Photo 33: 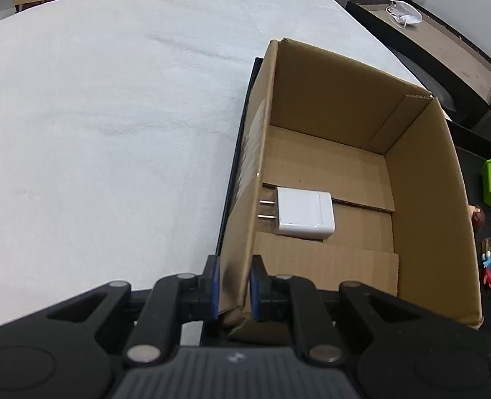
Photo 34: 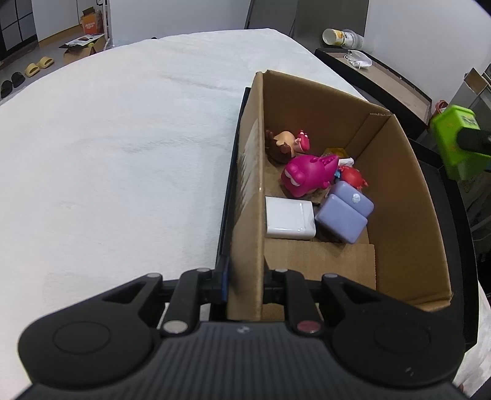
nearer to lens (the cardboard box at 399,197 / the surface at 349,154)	The cardboard box at 399,197.
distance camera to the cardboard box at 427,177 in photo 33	22 centimeters.
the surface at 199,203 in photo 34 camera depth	21 centimeters.
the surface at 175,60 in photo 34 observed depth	34 centimeters.
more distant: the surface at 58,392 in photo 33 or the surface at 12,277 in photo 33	The surface at 12,277 in photo 33.
